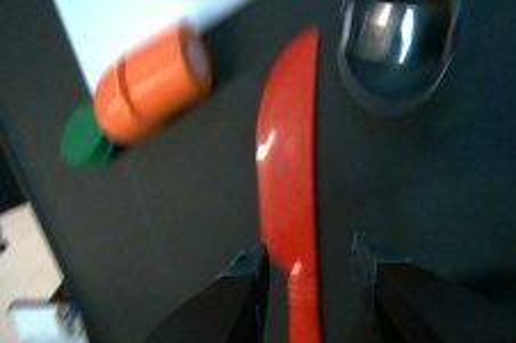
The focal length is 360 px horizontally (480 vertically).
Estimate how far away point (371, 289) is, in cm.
12.7
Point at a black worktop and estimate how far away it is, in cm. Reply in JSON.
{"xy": [489, 179], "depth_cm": 20.3}
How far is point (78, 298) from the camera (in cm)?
32.9
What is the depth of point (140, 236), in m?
0.287
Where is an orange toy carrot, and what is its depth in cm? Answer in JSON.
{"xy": [151, 83], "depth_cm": 20.3}
